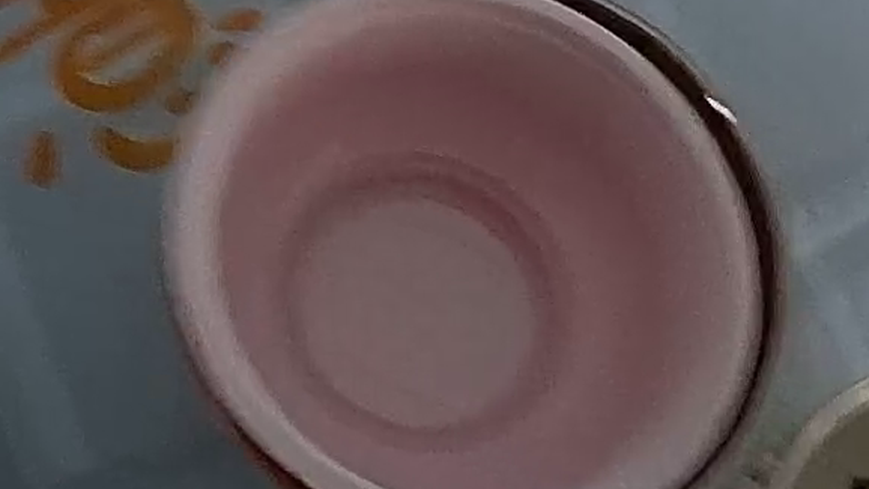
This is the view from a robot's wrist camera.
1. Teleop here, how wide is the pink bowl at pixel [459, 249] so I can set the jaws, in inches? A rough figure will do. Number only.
5
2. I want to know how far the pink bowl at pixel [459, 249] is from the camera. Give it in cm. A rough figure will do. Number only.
23
